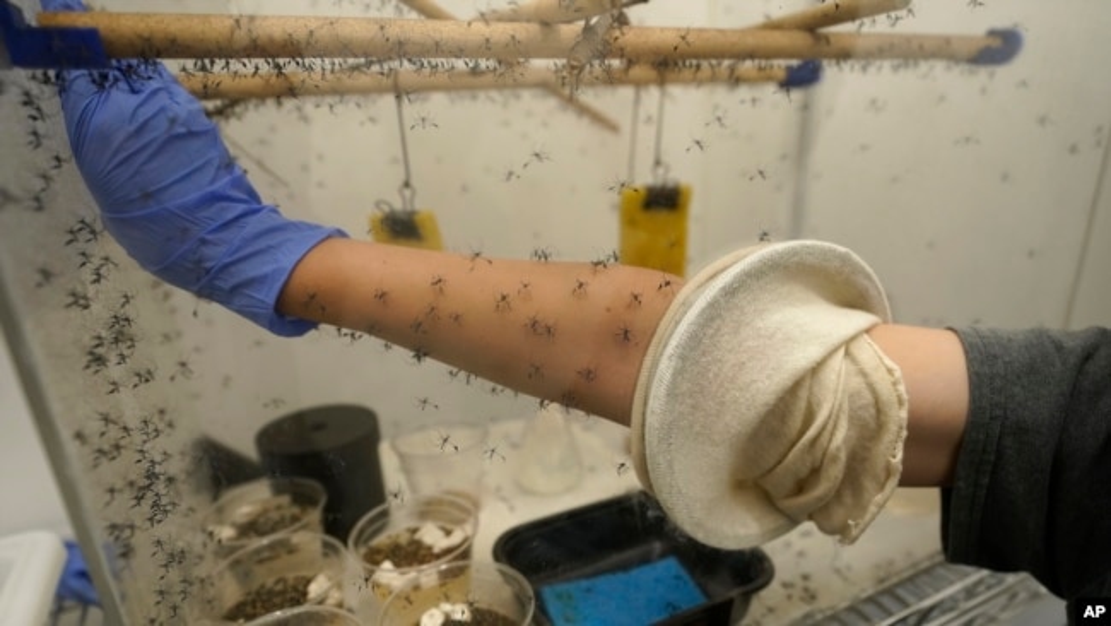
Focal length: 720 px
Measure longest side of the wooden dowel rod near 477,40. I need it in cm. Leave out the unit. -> 49.9
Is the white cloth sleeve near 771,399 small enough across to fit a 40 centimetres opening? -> Yes.
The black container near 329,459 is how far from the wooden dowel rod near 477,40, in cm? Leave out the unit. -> 33.1
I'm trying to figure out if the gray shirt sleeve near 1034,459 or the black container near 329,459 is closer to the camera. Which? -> gray shirt sleeve
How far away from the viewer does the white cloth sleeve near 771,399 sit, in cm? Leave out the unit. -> 37.5
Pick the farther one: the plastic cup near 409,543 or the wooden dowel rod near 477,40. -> plastic cup
